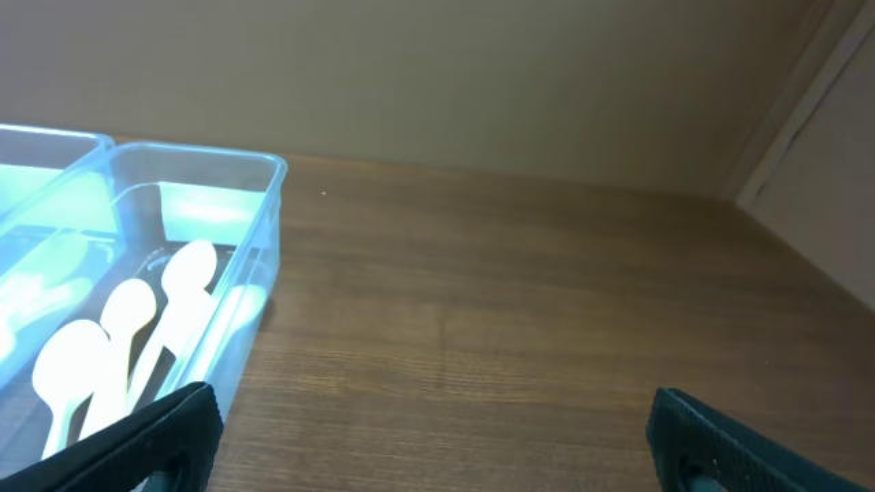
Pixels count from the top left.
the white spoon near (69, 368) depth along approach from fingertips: 6 inches
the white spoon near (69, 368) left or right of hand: Left
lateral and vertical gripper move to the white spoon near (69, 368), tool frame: Left by 9 inches, then down by 4 inches
